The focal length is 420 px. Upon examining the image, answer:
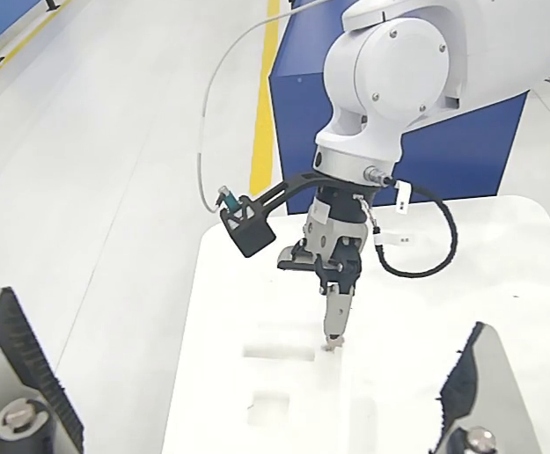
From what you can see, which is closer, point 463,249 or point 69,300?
point 463,249

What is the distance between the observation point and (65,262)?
5.572ft

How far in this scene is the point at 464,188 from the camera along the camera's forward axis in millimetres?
815

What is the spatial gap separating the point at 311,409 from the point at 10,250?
1.81 metres

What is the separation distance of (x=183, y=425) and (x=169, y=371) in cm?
82.9

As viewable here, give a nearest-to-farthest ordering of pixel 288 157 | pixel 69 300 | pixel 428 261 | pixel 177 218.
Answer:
1. pixel 428 261
2. pixel 288 157
3. pixel 69 300
4. pixel 177 218

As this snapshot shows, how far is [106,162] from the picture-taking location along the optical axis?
222.3 centimetres

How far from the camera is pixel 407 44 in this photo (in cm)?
35.0

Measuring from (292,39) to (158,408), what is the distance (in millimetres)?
1008

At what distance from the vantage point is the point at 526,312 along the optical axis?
583mm

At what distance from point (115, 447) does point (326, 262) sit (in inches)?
40.13

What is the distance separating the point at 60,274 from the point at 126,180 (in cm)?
61.0

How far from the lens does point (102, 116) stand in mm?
2612

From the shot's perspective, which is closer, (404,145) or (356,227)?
(356,227)

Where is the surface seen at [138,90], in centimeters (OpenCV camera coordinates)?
(-86.8, -86.3, 280.2)

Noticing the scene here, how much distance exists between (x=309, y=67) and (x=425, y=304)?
1.422 feet

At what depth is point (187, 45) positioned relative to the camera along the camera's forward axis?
3.21m

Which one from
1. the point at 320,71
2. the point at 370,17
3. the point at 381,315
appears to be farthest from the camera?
the point at 320,71

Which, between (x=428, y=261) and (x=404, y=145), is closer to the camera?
(x=428, y=261)

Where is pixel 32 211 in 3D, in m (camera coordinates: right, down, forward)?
(-1.171, -0.081, 2.002)

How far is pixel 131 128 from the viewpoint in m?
2.46

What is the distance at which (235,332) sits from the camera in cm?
58.7

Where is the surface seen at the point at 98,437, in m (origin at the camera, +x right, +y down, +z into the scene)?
(-0.516, 0.607, 1.116)
